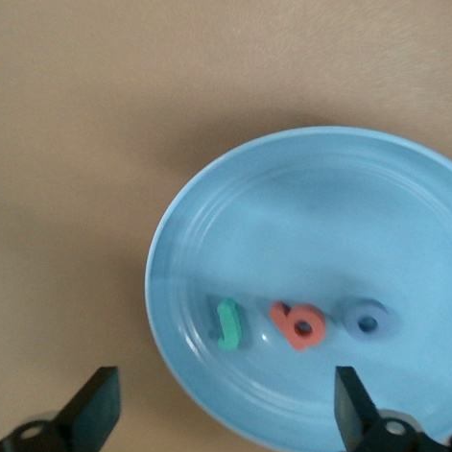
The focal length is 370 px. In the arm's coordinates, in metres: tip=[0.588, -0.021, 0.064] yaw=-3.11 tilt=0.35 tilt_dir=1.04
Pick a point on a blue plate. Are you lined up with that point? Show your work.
Blue plate: pixel (441, 239)
Where the gripper would land: (253, 301)
Error right in the picture ≈ 0.097 m
Error up in the picture ≈ 0.045 m
Picture right, in the arm's axes = (cos(yaw), sin(yaw)) = (cos(-3.11), sin(-3.11)) = (-1.000, -0.032)
Picture up, in the arm's axes = (-sin(yaw), cos(yaw)) = (0.032, -1.000)
Move = error right × picture right + error up × picture up = 0.097 × (-1.000, -0.032) + 0.045 × (0.032, -1.000) = (-0.096, -0.048) m
Target = tip + move = (0.588, -0.021) + (-0.096, -0.048) = (0.492, -0.069) m
Distance to move = √((-0.096)² + (-0.048)²) = 0.107 m
Lined up (within 0.02 m)? 0.107 ≥ 0.02, so no
